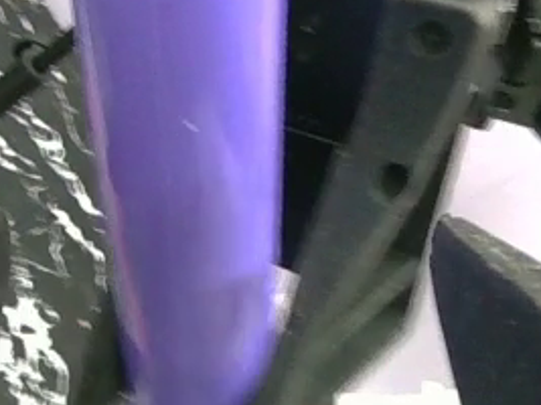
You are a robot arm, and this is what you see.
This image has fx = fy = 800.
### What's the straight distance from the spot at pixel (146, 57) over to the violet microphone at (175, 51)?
Around 0.4 cm.

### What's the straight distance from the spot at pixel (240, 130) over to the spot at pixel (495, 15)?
Around 7.4 cm.

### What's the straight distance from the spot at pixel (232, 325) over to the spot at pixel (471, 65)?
Around 7.3 cm.

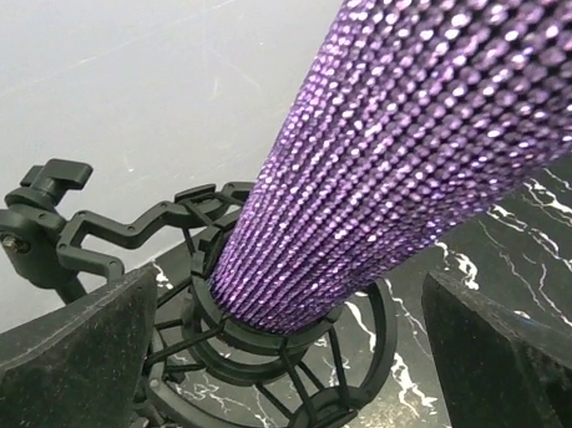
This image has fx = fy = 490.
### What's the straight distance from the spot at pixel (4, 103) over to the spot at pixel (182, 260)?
Around 24.2 cm.

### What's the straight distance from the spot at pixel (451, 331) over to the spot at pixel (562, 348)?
Around 3.8 cm.

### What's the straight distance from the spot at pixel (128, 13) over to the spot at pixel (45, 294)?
Around 26.6 cm.

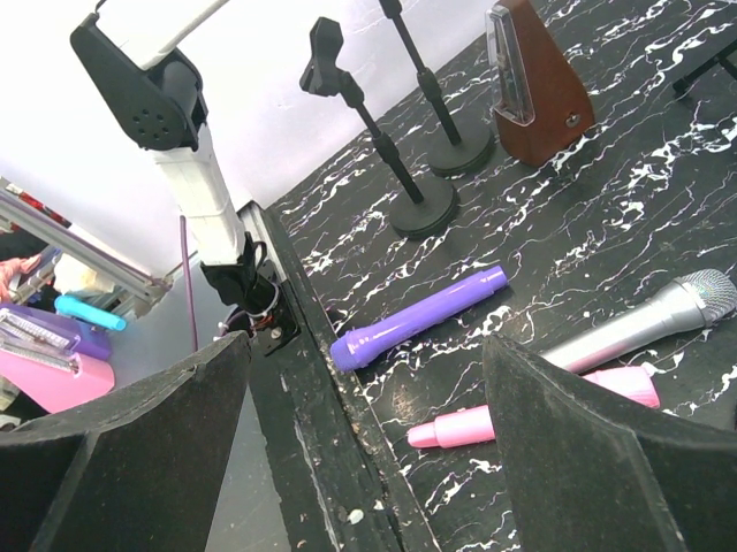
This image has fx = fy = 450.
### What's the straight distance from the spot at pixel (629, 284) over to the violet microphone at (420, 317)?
Around 22.6 cm.

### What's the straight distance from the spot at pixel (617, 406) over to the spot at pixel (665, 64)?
Around 70.4 cm.

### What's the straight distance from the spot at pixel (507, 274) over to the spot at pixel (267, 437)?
Around 37.6 cm.

